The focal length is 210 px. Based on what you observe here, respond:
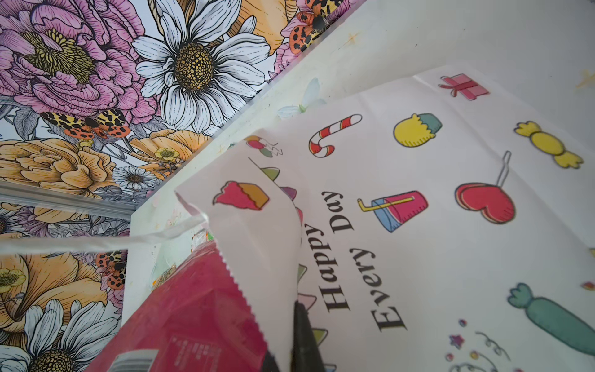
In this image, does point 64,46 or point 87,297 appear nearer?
point 64,46

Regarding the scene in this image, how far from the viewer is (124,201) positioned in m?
0.789

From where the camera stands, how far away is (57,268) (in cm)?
61.8

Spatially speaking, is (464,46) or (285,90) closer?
(464,46)

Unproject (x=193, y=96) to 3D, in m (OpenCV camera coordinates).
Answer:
(-0.239, -0.229, 0.507)

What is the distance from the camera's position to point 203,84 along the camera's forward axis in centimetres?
48.8

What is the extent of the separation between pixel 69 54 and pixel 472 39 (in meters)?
0.657

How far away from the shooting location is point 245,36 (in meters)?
0.426

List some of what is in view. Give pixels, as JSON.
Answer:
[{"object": "paper bag", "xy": [418, 257]}]

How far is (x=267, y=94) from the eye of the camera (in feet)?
1.612

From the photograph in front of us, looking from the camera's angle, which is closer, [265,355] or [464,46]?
[265,355]

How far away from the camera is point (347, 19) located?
1.330ft

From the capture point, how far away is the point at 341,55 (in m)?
0.393

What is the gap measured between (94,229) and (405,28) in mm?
1020

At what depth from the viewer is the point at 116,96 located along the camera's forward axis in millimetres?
463

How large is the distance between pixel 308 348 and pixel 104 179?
2.815 feet

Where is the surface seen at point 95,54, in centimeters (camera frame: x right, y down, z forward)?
(-36.8, -25.2, 39.2)

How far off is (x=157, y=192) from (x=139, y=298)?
1.009 feet
